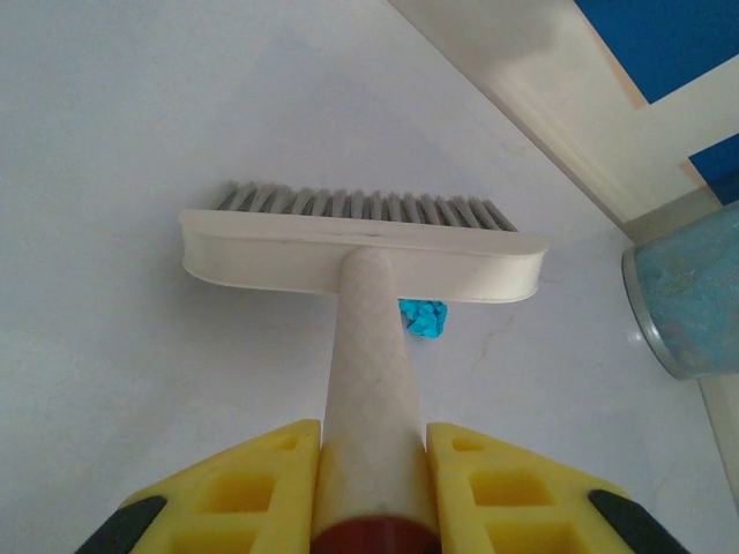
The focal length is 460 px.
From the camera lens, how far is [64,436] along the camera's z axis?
0.548 ft

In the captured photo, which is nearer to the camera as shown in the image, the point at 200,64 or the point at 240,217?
the point at 240,217

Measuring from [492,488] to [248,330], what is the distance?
180 millimetres

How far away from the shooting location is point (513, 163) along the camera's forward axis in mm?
542

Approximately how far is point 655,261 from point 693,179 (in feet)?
0.545

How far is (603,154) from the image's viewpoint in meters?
0.667

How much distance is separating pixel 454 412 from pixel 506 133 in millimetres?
386

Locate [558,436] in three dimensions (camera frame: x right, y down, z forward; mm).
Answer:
(162, 138, 389)

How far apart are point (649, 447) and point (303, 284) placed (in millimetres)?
508

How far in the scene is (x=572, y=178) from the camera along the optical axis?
693 mm

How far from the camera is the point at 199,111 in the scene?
0.264m

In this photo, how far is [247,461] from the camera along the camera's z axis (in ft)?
0.249

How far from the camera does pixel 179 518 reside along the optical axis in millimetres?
62

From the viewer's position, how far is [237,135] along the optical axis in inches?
10.87

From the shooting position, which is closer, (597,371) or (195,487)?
(195,487)

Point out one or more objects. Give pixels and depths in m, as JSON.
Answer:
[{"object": "brush", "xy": [364, 247], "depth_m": 0.173}, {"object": "paper scrap", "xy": [422, 317], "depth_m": 0.309}]

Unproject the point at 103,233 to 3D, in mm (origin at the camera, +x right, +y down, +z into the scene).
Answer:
(-120, -19, 203)

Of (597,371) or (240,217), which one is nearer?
(240,217)
